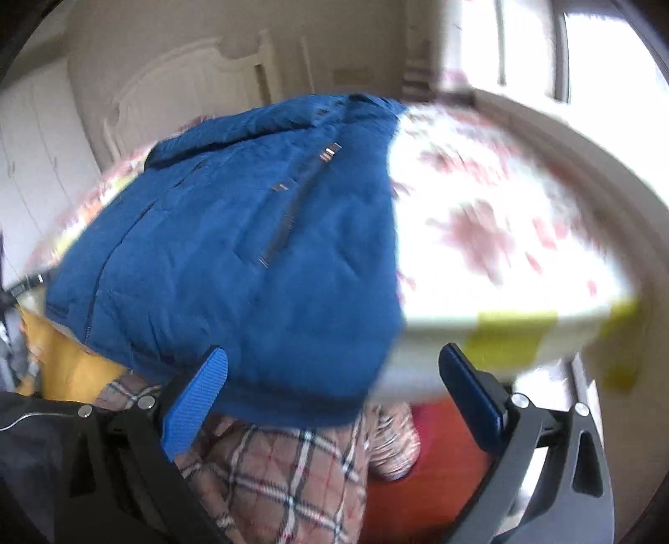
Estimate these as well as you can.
What's the range from the camera to the blanket seen at [502, 234]? Measure in inches. Roughly is fine. Format: JSON
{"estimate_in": 6}
how much farther is the surface at [190, 107] compared to the jacket seen at [251, 251]
Measure in inches. Roughly is fine. Format: JSON
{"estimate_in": 38}
Say the depth of the surface at [259, 346]. Measure in inches. Roughly is fine. Format: JSON
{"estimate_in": 5}
Could you work out the distance between the surface at [149, 98] and the jacket seen at [251, 251]? Measure in inches. Roughly is fine. Format: JSON
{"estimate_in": 72}
Is the surface at [355, 81] located more distant from the camera compared to the surface at [300, 159]? Format: JSON
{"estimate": true}
I'm trying to tell which is farther from the camera, the surface at [190, 404] or the surface at [149, 98]. Format: JSON
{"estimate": "surface at [149, 98]"}
I'd like to know the distance between the surface at [259, 346] and the blanket seen at [502, 234]. Measure in inches. Roughly is fine. Format: JSON
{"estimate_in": 7}
